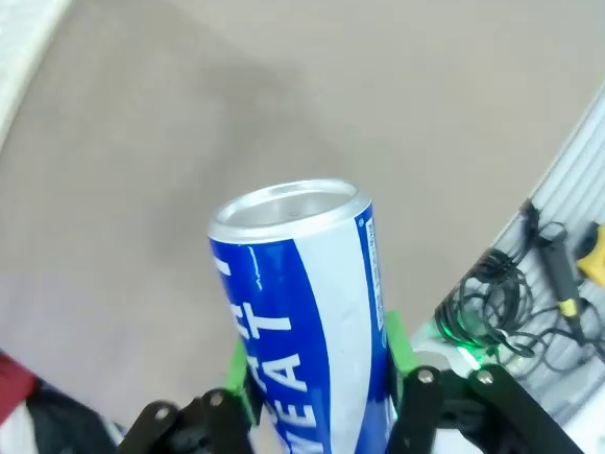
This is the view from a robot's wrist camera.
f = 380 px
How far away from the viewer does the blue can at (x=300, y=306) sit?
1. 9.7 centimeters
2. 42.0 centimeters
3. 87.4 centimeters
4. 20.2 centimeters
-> 1
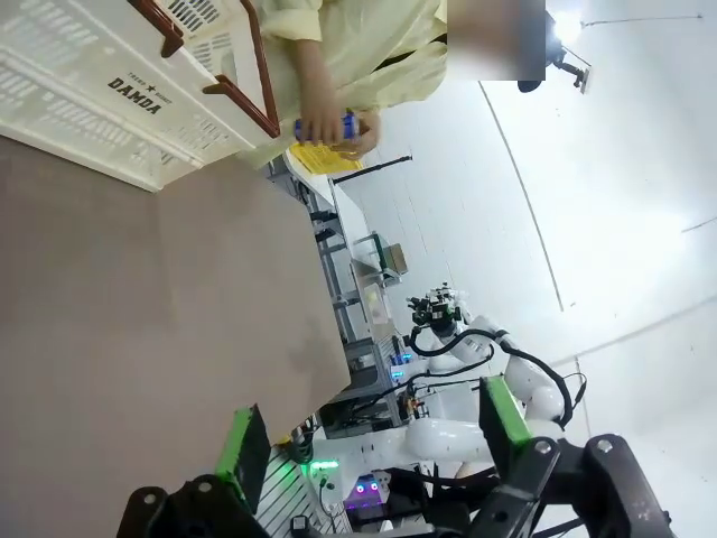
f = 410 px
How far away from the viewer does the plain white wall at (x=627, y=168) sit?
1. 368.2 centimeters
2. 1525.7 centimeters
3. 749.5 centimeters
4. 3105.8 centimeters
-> 1
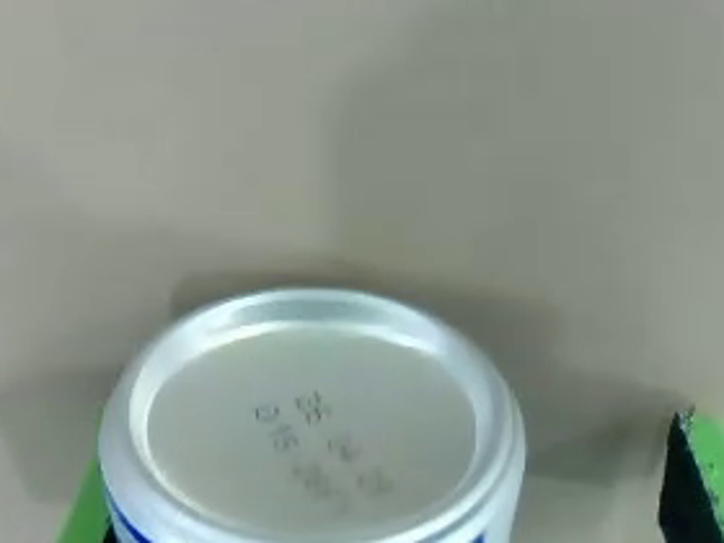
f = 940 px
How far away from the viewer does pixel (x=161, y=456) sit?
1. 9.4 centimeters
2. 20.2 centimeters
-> 1
